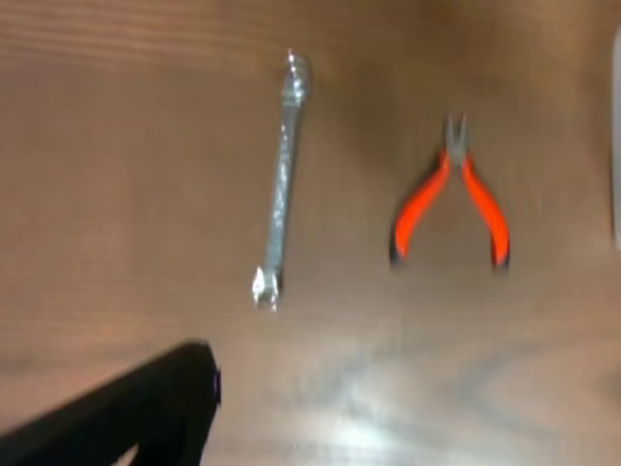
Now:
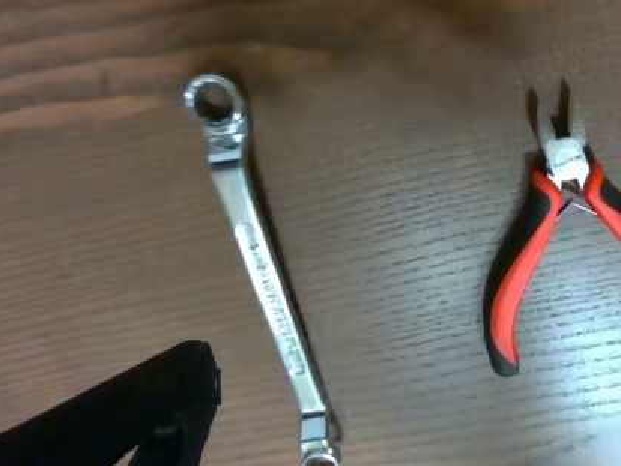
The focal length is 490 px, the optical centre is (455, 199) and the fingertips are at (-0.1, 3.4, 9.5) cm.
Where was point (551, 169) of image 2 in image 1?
[447, 146]
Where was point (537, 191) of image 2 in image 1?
[438, 159]
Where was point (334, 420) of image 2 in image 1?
[281, 275]
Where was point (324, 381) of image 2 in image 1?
[285, 248]
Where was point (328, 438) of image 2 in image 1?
[275, 282]
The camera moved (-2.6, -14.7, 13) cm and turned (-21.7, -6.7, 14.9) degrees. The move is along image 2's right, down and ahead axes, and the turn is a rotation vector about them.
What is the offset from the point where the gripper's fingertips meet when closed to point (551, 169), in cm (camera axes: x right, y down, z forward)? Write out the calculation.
Match in image 1: (447, 146)
Lens distortion: small
With the camera's turn undone = (447, 146) rotated by (21.7, 6.7, -14.9) degrees = (466, -62)
Shift in y = -62 - 169 = -231 px
Pixels from centre = -62 - 199 = -261 px
Depth = (focal length * move down - pixels from centre * move ahead) / shift = (490 * (-14.7) - (-261) * 13) / (-231) = (-7203 - (-3393)) / (-231) = -3810 / (-231) = 16.5 cm
Right of the camera = (x - centre x) * depth / focal length = (551 - 455) * 16.5 / 490 = 3.2 cm
Down from the camera = (y - centre y) * depth / focal length = (169 - 199) * 16.5 / 490 = -1.0 cm
Offset = (right, down, depth) - fingertips = (3.2, -1.0, 16.5) - (-0.1, 3.4, 9.5) = (3.3, -4.4, 7.0) cm
Between the fingers? no
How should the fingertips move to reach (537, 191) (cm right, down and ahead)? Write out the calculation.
Match in image 1: (438, 159)
Lens distortion: small
With the camera's turn undone = (438, 159) rotated by (21.7, 6.7, -14.9) degrees = (460, -43)
Shift in y = -43 - 191 = -234 px
Pixels from centre = -43 - 199 = -242 px
Depth = (focal length * move down - pixels from centre * move ahead) / shift = (490 * (-14.7) - (-242) * 13) / (-234) = (-7203 - (-3146)) / (-234) = -4057 / (-234) = 17.3 cm
Right of the camera = (x - centre x) * depth / focal length = (537 - 455) * 17.3 / 490 = 2.9 cm
Down from the camera = (y - centre y) * depth / focal length = (191 - 199) * 17.3 / 490 = -0.3 cm
Offset = (right, down, depth) - fingertips = (2.9, -0.3, 17.3) - (-0.1, 3.4, 9.5) = (3.0, -3.7, 7.8) cm
Between the fingers? no
